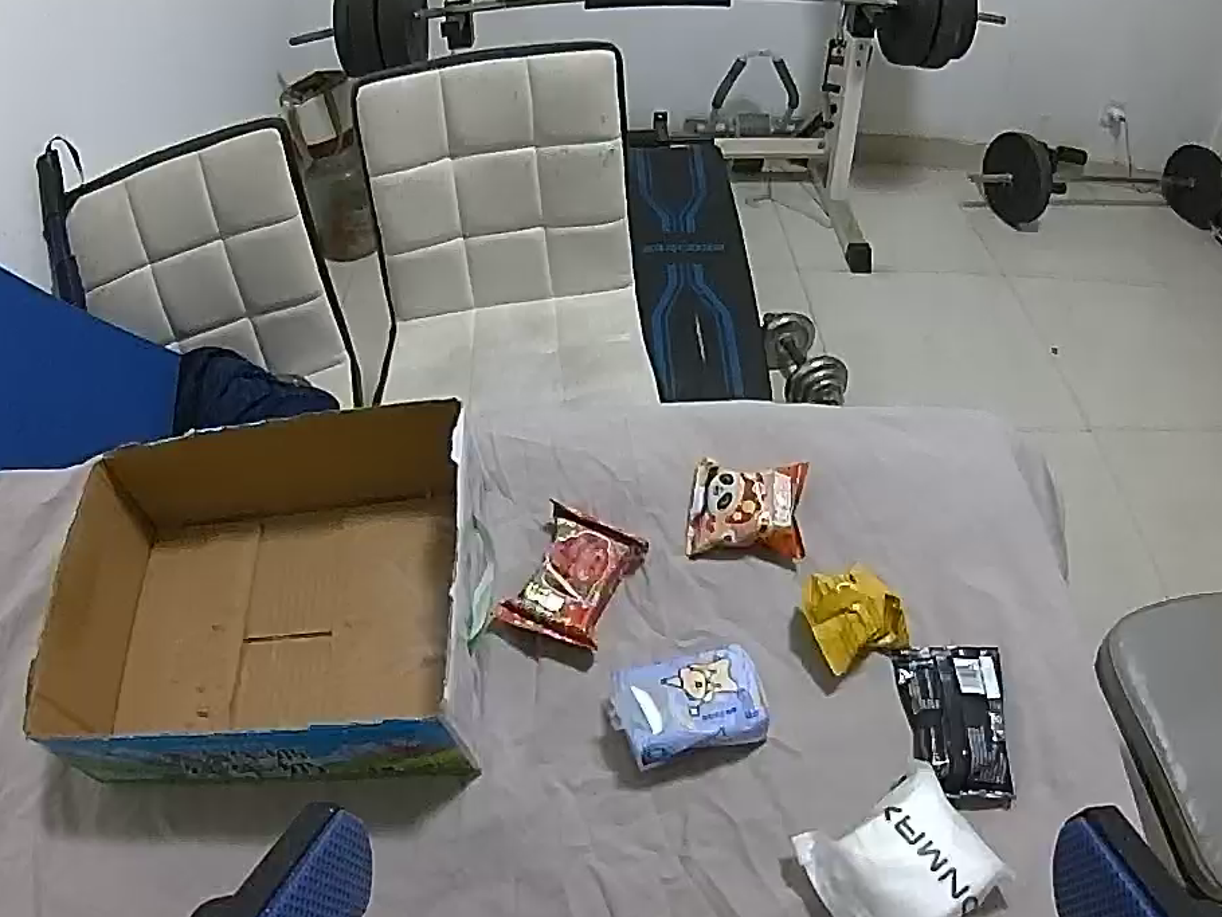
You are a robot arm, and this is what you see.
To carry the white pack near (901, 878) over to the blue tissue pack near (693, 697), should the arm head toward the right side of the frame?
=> No
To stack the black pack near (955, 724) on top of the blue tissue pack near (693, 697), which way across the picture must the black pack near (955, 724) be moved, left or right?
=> Left
